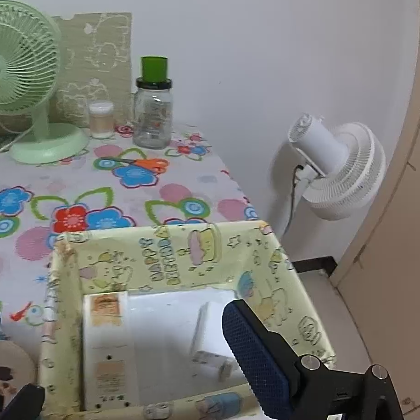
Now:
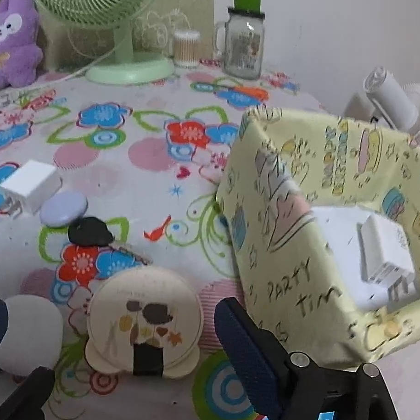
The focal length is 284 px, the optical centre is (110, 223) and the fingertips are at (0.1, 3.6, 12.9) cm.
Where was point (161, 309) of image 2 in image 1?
[7, 371]
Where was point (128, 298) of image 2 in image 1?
out of view
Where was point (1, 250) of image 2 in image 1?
out of view
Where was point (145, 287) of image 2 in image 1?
out of view
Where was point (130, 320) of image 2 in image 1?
out of view
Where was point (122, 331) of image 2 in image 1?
out of view
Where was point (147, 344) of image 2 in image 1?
out of view
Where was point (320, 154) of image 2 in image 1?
[139, 259]
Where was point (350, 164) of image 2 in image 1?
[181, 260]
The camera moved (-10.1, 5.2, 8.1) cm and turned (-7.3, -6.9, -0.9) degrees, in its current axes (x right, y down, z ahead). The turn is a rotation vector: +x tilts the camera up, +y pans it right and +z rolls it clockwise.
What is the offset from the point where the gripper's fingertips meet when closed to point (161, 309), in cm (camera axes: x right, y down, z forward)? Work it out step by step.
Same point in image 1: (7, 371)
Lens distortion: too large to triangulate
Estimated depth ≈ 17.0 cm
Right of the camera ≈ 3.2 cm
Down from the camera ≈ 5.4 cm
From the fingertips = (right, down, depth) - fingertips = (3.2, 5.4, 17.0) - (0.1, 3.6, 12.9) = (3.1, 1.8, 4.1) cm
Is that point where the fingertips would close? no
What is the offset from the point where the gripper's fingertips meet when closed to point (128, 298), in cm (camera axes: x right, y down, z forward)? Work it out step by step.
Same point in image 1: out of view, so can't triangulate
Estimated depth ≈ 17.7 cm
Right of the camera = (x - centre x) · depth / focal length = (128 - 110) · 17.7 / 284 = 1.1 cm
Down from the camera = (y - centre y) · depth / focal length = (298 - 223) · 17.7 / 284 = 4.7 cm
From the fingertips = (right, down, depth) - fingertips = (1.1, 4.7, 17.7) - (0.1, 3.6, 12.9) = (1.0, 1.1, 4.8) cm
Is that point where the fingertips would close? no
